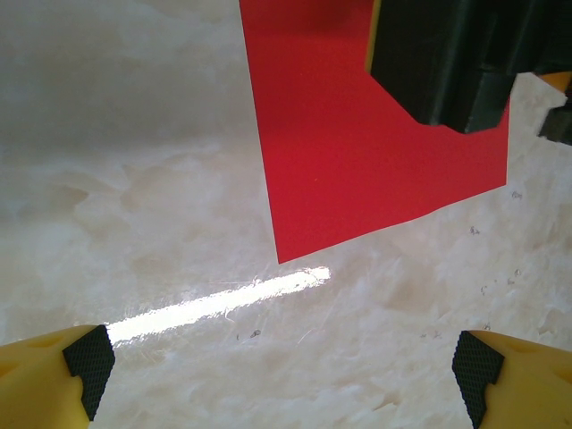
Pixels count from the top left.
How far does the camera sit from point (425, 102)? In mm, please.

119 mm.

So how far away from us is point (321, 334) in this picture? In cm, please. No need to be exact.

21 cm.

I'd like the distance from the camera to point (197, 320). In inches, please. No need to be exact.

7 in.

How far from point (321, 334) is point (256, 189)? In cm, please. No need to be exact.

10 cm.

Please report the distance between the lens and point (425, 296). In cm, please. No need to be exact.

25 cm.

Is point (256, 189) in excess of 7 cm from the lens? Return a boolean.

True

